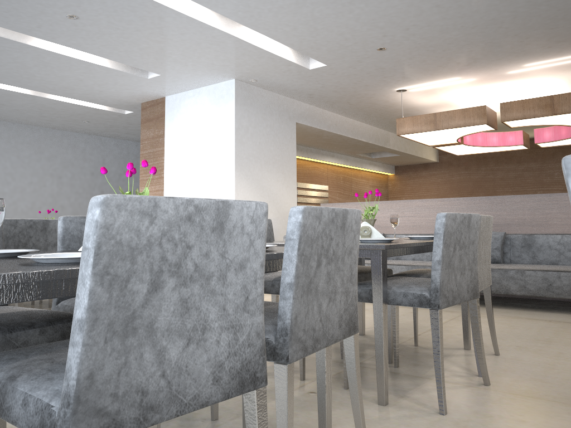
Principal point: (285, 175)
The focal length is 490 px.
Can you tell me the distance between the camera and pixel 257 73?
18.9 ft

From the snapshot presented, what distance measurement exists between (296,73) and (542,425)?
15.0ft

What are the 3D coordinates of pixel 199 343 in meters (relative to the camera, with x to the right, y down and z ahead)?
(-0.15, 0.31, 0.89)

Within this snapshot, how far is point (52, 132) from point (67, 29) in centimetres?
489

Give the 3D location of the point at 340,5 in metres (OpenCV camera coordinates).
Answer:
(0.45, -1.38, 4.02)

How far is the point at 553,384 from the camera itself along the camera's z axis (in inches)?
86.1

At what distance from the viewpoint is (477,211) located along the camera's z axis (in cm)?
512

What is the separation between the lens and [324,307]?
1.33 m

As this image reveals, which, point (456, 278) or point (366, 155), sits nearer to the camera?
point (456, 278)

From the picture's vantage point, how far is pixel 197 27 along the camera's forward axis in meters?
4.42

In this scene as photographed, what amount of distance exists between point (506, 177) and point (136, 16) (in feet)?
28.8

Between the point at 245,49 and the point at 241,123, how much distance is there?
47.3 inches

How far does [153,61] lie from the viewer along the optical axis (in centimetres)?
531

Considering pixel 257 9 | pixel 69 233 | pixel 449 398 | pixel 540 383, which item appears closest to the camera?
pixel 69 233

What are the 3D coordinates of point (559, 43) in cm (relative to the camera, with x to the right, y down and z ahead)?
(272, -131, 491)

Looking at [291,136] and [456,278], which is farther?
[291,136]

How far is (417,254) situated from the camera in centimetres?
526

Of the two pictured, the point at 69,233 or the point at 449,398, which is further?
the point at 449,398

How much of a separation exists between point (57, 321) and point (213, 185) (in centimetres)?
462

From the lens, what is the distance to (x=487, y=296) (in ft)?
8.88

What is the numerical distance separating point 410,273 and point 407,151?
25.3 feet

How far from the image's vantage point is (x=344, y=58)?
17.3 ft

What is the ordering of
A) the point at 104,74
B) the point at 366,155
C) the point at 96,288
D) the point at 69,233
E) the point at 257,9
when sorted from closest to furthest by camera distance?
the point at 96,288
the point at 69,233
the point at 257,9
the point at 104,74
the point at 366,155
